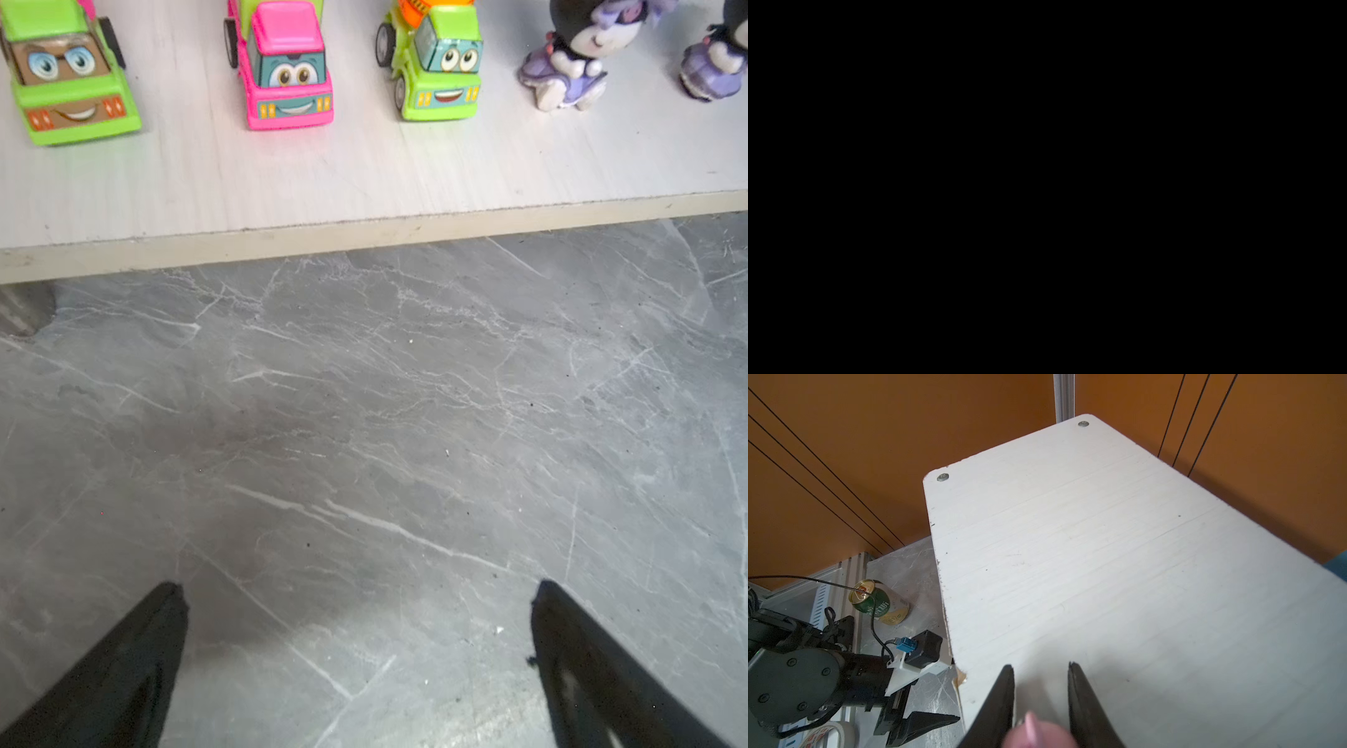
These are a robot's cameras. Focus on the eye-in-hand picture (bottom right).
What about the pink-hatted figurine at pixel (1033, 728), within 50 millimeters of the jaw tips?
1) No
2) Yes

2)

